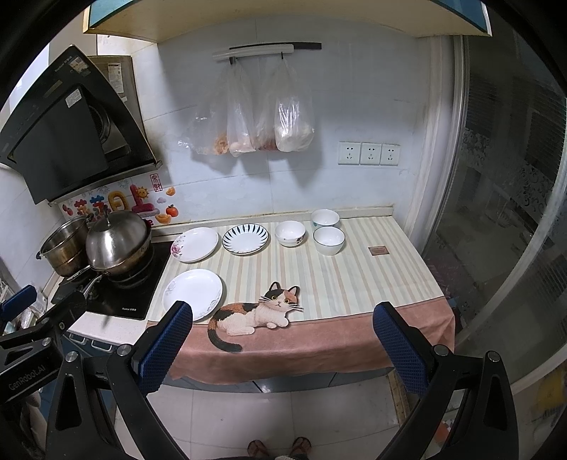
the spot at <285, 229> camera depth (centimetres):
83.8
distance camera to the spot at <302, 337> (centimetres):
52.7
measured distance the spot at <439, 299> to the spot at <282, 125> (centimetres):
71.9
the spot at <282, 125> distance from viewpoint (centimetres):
54.8
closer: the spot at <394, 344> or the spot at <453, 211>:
spot at <394, 344>
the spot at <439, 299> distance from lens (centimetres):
54.7
